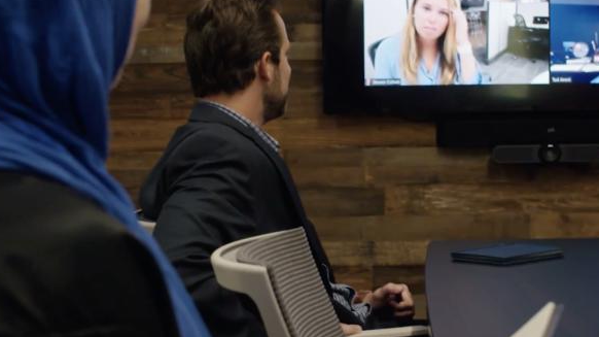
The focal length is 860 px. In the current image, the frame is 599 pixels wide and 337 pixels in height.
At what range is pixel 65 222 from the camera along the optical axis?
69cm

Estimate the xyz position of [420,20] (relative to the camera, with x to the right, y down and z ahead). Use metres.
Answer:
(0.53, -0.65, 3.77)

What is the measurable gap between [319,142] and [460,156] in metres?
0.64

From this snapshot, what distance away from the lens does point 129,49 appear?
955 mm

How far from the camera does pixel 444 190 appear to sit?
388 centimetres

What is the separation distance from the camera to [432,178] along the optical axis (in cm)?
388

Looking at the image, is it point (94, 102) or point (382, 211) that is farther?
point (382, 211)

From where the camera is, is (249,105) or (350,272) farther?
(350,272)

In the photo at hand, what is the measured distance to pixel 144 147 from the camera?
13.0ft

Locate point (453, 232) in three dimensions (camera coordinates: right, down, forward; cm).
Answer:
(70, 29, 389)

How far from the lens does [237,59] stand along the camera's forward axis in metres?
2.32

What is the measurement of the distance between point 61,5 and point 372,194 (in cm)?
317

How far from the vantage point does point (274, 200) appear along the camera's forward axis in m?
2.01

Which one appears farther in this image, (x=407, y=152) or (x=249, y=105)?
(x=407, y=152)

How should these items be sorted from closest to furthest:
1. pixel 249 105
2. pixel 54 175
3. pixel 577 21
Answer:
pixel 54 175 < pixel 249 105 < pixel 577 21

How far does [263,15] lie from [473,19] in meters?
1.64

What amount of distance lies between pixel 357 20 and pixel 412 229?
968 millimetres

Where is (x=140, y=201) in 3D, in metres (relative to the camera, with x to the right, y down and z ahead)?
(-0.38, 0.08, 2.07)

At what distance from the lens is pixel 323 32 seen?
379 centimetres

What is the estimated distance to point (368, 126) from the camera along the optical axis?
3.87m

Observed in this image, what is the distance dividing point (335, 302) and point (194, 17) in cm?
87

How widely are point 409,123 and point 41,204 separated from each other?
3234 millimetres

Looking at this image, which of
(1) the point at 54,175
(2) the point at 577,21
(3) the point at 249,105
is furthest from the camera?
(2) the point at 577,21
